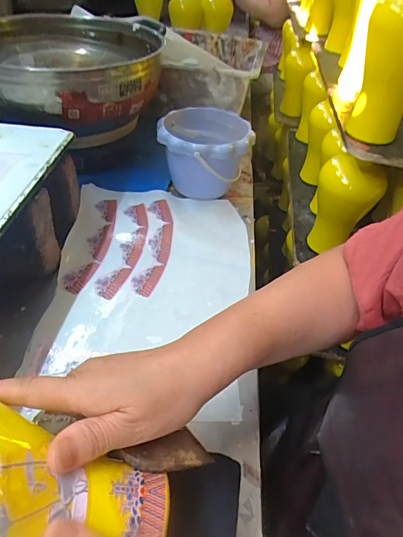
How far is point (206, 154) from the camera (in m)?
0.600
